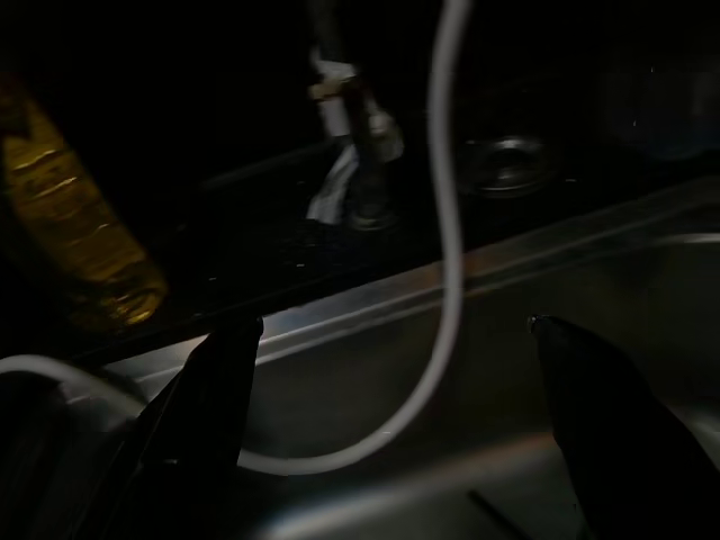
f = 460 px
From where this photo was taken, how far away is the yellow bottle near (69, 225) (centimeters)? 30.4 centimeters.
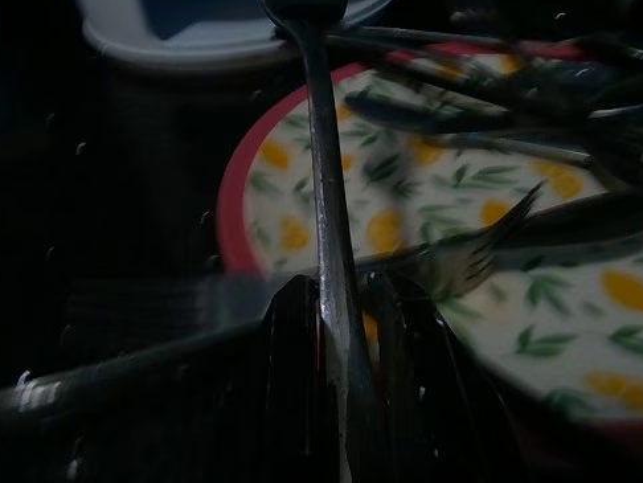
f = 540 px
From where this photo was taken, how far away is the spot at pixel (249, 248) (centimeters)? 19.0 centimeters.
